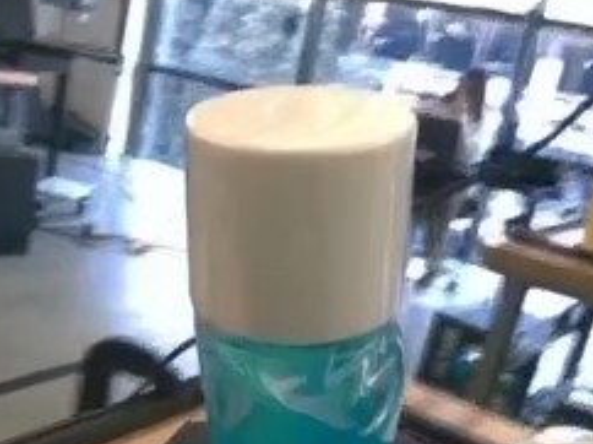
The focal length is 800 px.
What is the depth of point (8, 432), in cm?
228.1
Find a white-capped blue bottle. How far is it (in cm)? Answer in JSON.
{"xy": [300, 148], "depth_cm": 6.7}
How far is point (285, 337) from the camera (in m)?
0.074
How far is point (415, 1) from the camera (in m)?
4.502
